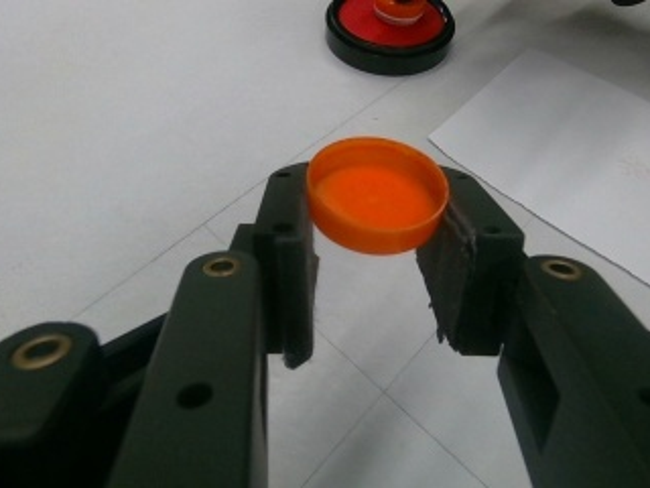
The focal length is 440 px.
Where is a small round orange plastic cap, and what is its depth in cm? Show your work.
Position in the image: (376, 192)
Edges: (309, 196), (449, 196)
Apparent size = 449 - 309 = 140 px
True size: about 3.2 cm
Depth = focal length * true size / apparent size = 440 * 3.2 / 140 = 10.1 cm
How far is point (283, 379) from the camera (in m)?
0.14
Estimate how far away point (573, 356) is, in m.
0.06
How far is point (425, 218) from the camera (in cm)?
9.5
